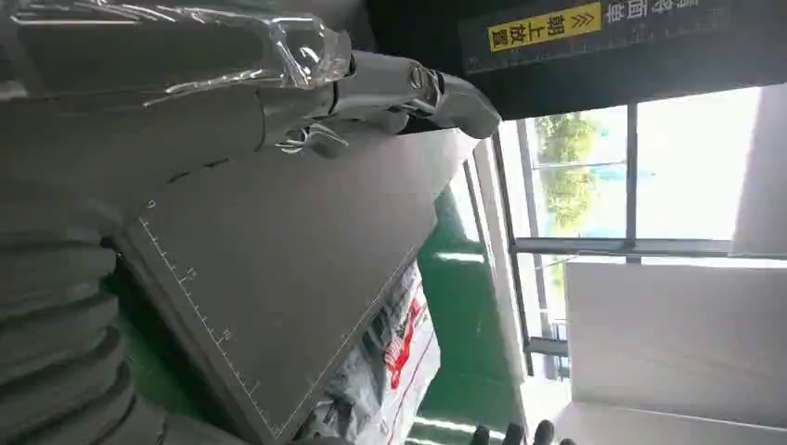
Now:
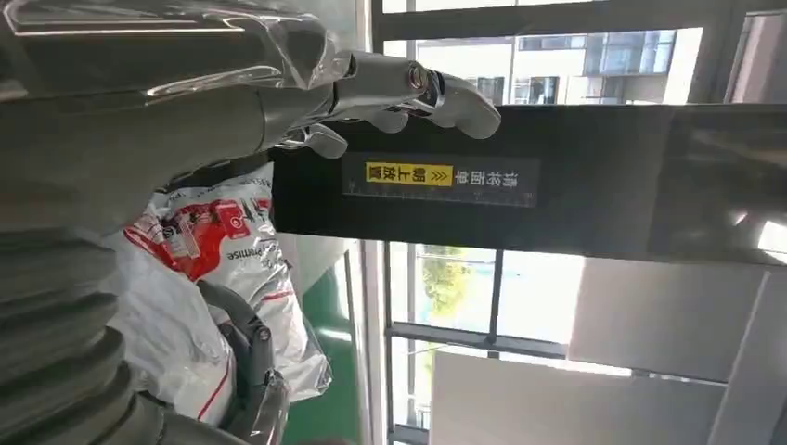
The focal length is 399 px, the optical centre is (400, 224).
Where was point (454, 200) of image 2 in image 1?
[605, 47]
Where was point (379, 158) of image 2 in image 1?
[502, 18]
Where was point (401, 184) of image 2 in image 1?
[534, 44]
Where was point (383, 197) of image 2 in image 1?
[513, 65]
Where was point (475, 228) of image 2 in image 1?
[637, 77]
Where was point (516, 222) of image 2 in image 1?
[697, 54]
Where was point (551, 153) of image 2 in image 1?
out of view
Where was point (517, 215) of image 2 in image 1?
[699, 45]
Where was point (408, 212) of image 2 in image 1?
[546, 78]
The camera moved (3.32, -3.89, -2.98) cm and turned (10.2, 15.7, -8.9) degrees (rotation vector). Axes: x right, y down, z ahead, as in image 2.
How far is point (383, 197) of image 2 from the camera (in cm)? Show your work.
Match in image 1: (513, 65)
Lens distortion: small
Corrected for the turn = (513, 65) rotated by (-10.2, -15.7, 8.9) degrees = (414, 157)
Disparity in y = 157 - 197 = -40 px
Pixels from centre = 157 - 224 = -67 px
Depth = (focal length * move down - pixels from centre * move ahead) / disparity = (399 * (-3.89) - (-67) * (-2.98)) / (-40) = (-1552.11 - 199.66) / (-40) = -1751.77 / (-40) = 43.8 cm
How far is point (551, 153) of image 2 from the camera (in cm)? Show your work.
Match in image 1: out of view, so can't triangulate
Depth by eye ~ 37.9 cm
